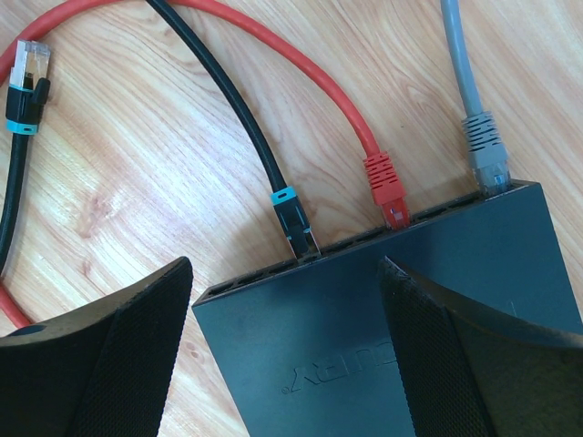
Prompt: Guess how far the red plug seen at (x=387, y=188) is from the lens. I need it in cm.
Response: 15.3

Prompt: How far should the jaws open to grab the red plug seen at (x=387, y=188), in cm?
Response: 1.3

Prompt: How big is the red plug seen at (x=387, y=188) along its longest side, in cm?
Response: 3.4

